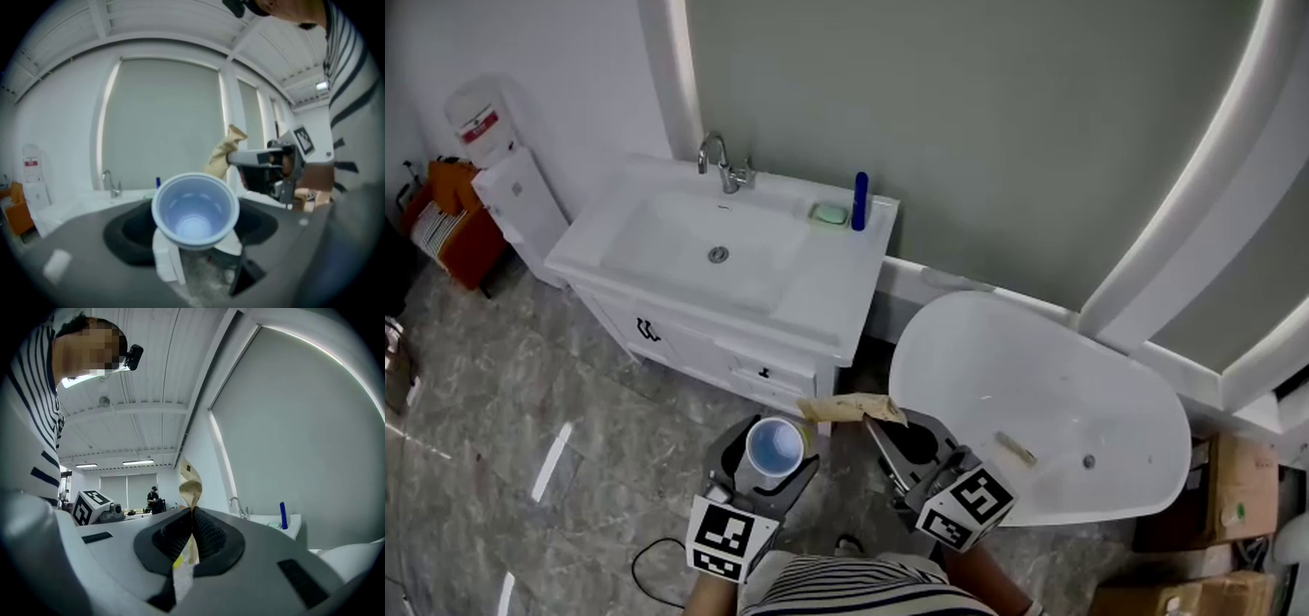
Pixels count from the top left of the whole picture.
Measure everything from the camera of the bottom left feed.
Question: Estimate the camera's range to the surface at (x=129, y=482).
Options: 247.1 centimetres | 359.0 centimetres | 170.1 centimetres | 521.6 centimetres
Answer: 359.0 centimetres

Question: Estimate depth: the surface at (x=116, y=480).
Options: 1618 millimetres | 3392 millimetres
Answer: 3392 millimetres

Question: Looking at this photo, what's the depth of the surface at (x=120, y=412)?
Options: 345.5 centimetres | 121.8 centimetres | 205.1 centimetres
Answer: 121.8 centimetres

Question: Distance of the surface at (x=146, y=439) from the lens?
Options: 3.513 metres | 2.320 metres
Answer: 2.320 metres

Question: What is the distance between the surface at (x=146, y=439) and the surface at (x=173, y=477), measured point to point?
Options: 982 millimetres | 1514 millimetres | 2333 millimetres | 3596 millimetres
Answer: 2333 millimetres

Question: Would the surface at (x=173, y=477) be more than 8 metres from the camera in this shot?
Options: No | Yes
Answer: No

